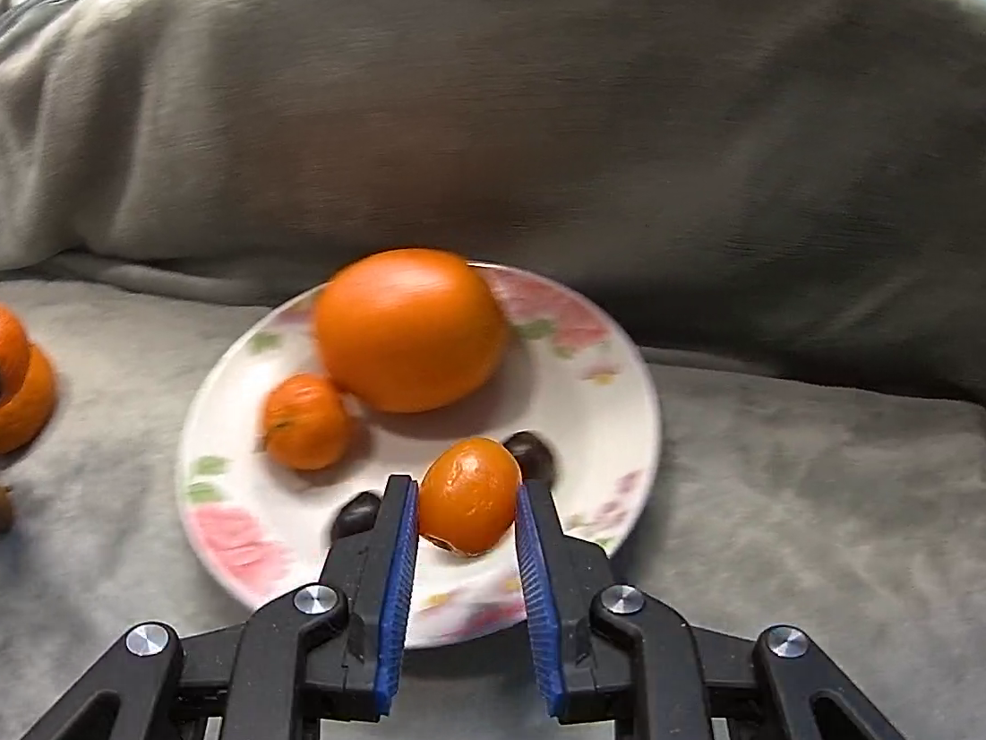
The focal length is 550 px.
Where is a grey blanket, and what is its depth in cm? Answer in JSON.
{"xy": [546, 86], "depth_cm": 18.3}
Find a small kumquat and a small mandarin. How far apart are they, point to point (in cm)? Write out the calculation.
Small kumquat: pixel (470, 494), depth ≈ 11.9 cm
Small mandarin: pixel (306, 419), depth ≈ 19.8 cm
Offset in the image plane ≈ 6.0 cm
Depth offset = 19.8 - 11.9 = 7.9 cm
Total distance = sqrt(offset in the image plane^2 + depth offset^2) = sqrt(6.0^2 + 7.9^2) = 9.9 cm
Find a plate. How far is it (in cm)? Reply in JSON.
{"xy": [228, 435], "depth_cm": 20.9}
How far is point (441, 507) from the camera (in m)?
0.12
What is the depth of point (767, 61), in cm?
14.9
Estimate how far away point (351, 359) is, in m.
0.20
